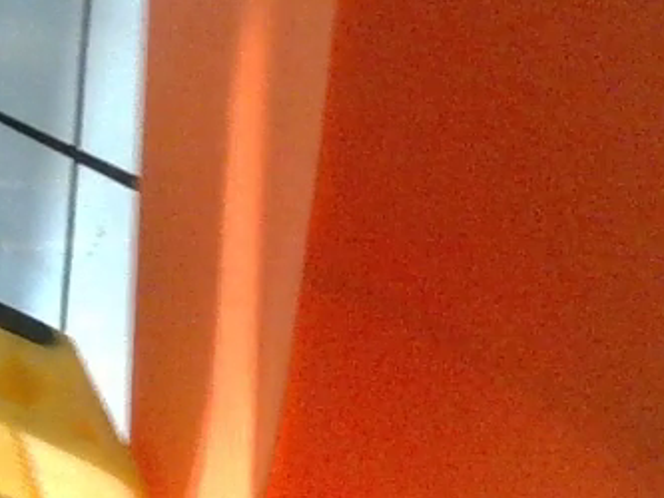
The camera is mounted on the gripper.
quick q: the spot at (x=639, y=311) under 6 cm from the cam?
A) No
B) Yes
A) No
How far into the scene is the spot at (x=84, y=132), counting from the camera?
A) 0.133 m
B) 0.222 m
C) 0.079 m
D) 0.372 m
B) 0.222 m
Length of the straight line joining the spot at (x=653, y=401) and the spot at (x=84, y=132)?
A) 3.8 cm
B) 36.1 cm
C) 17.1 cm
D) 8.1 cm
C) 17.1 cm
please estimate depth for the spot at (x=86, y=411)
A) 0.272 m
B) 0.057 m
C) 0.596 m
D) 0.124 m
D) 0.124 m
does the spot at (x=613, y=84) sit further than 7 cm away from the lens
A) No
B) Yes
B) Yes
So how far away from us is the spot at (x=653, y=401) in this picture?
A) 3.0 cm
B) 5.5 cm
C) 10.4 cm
C) 10.4 cm
